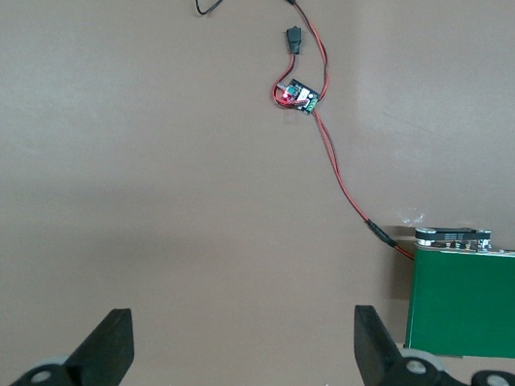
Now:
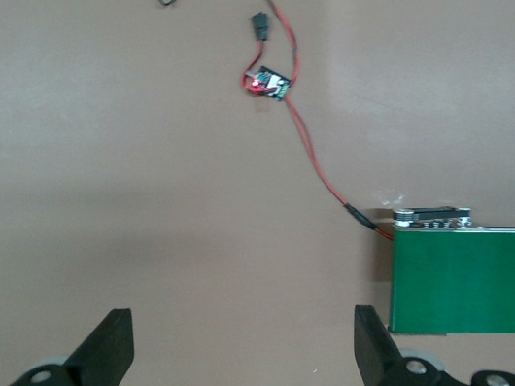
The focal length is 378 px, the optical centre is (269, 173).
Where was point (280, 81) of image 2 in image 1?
[310, 94]
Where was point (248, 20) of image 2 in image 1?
[282, 34]
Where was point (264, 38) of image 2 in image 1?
[297, 52]
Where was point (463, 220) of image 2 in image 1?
[484, 242]
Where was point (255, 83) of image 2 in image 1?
[285, 95]
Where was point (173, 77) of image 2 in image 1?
[204, 84]
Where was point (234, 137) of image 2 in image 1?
[261, 147]
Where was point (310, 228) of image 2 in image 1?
[330, 241]
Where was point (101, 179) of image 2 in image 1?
[126, 181]
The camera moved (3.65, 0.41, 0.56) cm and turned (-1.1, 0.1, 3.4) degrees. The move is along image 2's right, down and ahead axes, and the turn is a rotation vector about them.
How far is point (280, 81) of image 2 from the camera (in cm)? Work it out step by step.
Match in image 1: (310, 94)
Lens distortion: small
Without the rotation = (310, 94) rotated by (1.1, -0.1, -3.4) degrees = (305, 84)
Shift in x = 305 - 280 = 25 px
Pixels from centre = 305 - 269 = 36 px
Depth = (focal length * move right - pixels from centre * move ahead) / shift = (378 * 3.65 - 36 * 0.56) / 25 = (1379.7 - 20.16) / 25 = 1359.54 / 25 = 54.4 cm
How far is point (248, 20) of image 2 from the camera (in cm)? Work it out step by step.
Match in image 1: (282, 34)
Lens distortion: small
Without the rotation = (282, 34) rotated by (1.1, -0.1, -3.4) degrees = (273, 25)
Shift in x = 273 - 248 = 25 px
Pixels from centre = 273 - 269 = 4 px
Depth = (focal length * move right - pixels from centre * move ahead) / shift = (378 * 3.65 - 4 * 0.56) / 25 = (1379.7 - 2.24) / 25 = 1377.46 / 25 = 55.1 cm
